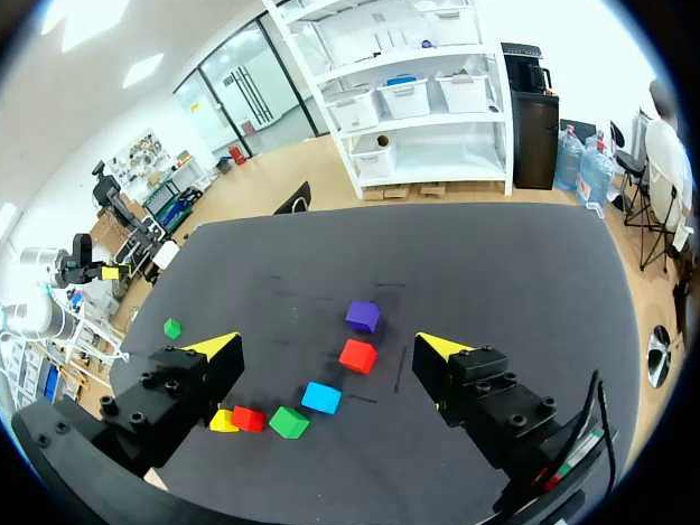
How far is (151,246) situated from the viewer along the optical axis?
5.658 ft

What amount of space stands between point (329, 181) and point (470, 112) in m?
1.488

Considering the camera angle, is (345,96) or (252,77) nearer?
(345,96)

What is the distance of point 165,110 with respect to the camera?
262.2cm

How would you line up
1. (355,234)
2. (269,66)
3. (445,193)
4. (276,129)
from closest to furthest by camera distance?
1. (355,234)
2. (445,193)
3. (269,66)
4. (276,129)

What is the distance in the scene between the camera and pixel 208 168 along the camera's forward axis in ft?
12.563

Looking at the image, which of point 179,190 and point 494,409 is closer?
point 494,409

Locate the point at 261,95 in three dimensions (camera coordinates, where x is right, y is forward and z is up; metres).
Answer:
(-1.329, 2.789, 2.568)

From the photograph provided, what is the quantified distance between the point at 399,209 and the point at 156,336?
2.175 feet

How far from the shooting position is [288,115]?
3.035 metres

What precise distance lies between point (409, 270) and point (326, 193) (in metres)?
1.903

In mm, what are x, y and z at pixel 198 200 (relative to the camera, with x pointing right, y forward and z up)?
(-2798, 3649, 1133)

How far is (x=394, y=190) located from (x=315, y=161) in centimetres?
140.8

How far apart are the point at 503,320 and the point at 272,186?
2.822 m

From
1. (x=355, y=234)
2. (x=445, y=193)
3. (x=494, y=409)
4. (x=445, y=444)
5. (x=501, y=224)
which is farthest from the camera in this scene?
(x=445, y=193)

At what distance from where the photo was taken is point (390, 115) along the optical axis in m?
1.254

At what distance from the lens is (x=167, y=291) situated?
55.9 centimetres

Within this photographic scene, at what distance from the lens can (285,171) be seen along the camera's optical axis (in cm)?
281.4

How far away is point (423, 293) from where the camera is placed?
0.989 ft

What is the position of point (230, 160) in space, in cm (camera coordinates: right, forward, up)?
(-229.7, 384.8, 196.6)

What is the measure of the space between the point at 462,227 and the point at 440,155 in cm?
155.4

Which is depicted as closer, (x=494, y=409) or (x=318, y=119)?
(x=494, y=409)

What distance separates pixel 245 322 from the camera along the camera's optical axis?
378 mm
